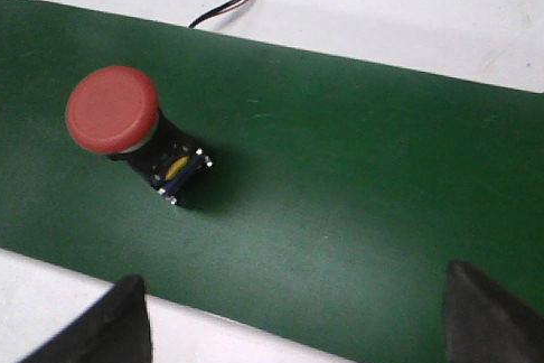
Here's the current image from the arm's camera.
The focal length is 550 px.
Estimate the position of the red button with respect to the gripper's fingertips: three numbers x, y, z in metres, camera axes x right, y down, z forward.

(-0.072, -0.053, 0.099)

